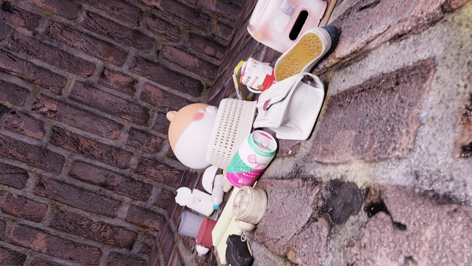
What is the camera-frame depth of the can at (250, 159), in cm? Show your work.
Opposite edges: (270, 134), (232, 185)
Physical size across the view ≈ 17.1 cm
Size in the image = √((270 - 232)² + (185 - 134)²) = 64 px
Focal length ≈ 340 px
Distance from the camera = focal length × physical size / size in the image = 340 × 17.1 / 64 = 90.8 cm
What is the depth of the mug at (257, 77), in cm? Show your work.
Opposite edges: (239, 77), (275, 77)
Physical size across the view ≈ 12.4 cm
Size in the image = 275 - 239 = 36 px
Distance from the camera = focal length × physical size / size in the image = 340 × 12.4 / 36 = 117.1 cm
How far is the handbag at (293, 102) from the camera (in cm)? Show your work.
Opposite edges: (255, 106), (321, 106)
Physical size across the view ≈ 15.5 cm
Size in the image = 321 - 255 = 66 px
Distance from the camera = focal length × physical size / size in the image = 340 × 15.5 / 66 = 79.8 cm
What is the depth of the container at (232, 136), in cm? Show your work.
Opposite edges: (241, 99), (221, 168)
Physical size across the view ≈ 23.2 cm
Size in the image = √((241 - 221)² + (168 - 99)²) = 72 px
Distance from the camera = focal length × physical size / size in the image = 340 × 23.2 / 72 = 109.6 cm
